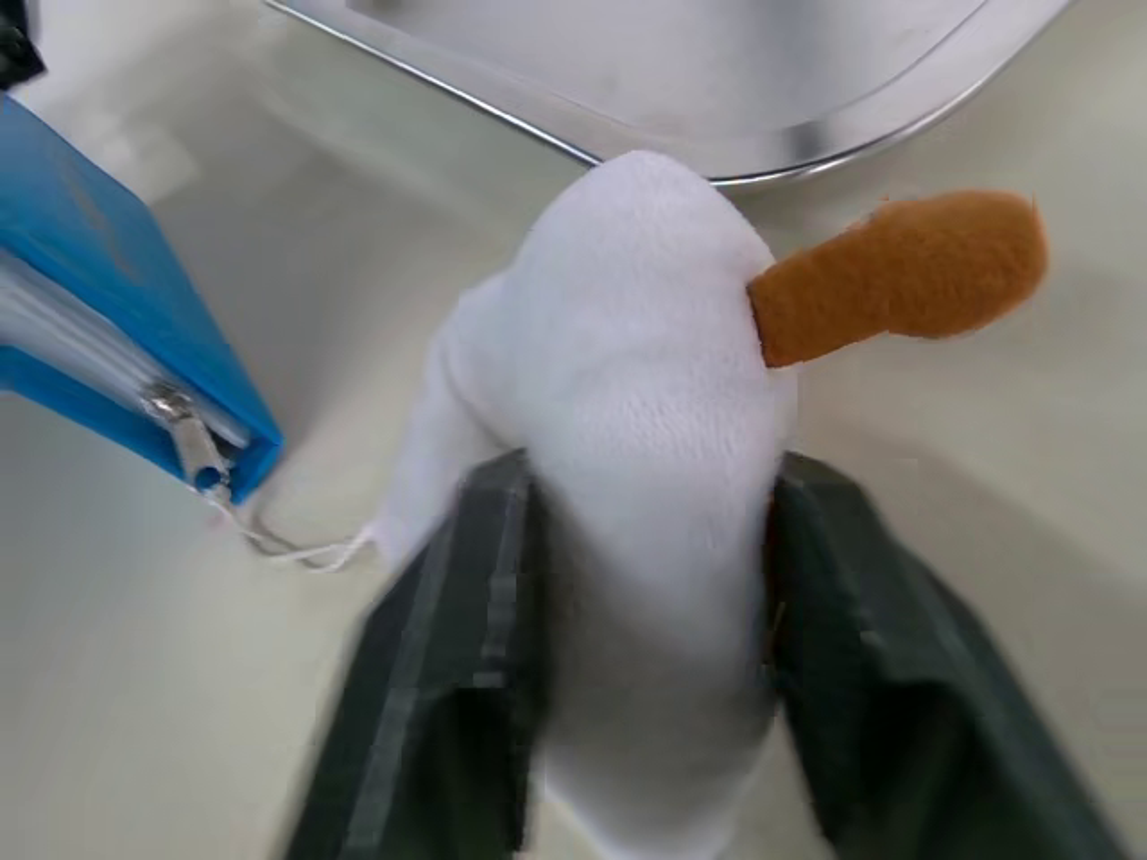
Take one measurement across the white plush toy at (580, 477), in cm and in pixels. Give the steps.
True size: about 8.1 cm
Endpoints: (558, 799), (603, 165)
Size in pixels = sqrt((603 - 558)^2 + (799 - 165)^2) = 636 px
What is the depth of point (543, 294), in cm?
9.1
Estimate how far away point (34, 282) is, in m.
0.121
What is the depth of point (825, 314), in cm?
8.0
